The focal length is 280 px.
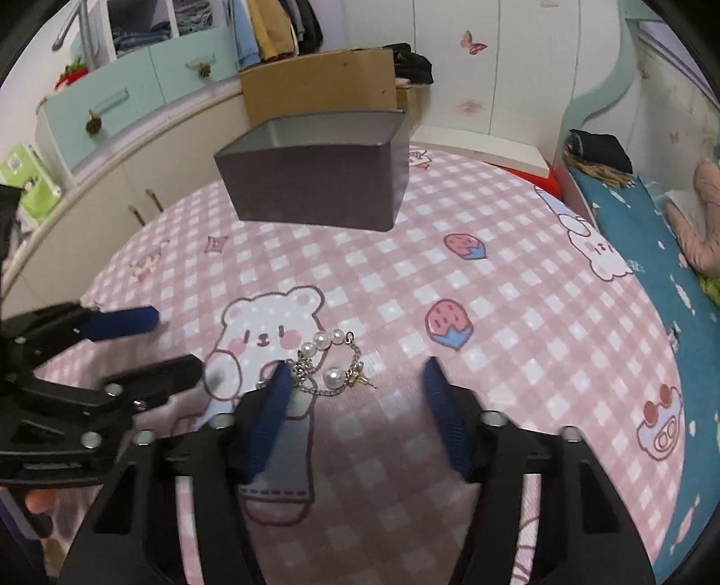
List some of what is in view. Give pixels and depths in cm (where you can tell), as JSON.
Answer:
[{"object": "pearl-and-chain earring", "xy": [331, 366]}, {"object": "pink checked tablecloth", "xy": [518, 315], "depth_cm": 14.5}]

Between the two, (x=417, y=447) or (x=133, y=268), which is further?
(x=133, y=268)

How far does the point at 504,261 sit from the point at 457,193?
0.292ft

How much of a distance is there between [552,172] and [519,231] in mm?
1325

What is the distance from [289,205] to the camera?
20.7cm

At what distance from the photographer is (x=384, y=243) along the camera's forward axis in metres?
0.19

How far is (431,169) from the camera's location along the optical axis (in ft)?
0.85

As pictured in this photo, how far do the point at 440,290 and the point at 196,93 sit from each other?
3.466ft

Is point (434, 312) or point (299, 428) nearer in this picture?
point (299, 428)

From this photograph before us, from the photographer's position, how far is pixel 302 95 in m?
0.67

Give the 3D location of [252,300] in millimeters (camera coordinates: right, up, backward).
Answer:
(-67, -1, -174)

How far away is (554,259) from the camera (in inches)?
6.63

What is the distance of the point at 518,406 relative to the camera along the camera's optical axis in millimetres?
114

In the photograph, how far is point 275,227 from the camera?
22.2 cm

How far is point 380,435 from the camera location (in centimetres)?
11.6

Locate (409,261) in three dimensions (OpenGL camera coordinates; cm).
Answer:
(3.6, 2.5, -18.0)

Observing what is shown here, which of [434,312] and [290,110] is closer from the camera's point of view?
[434,312]

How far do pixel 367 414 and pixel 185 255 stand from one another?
0.684 ft
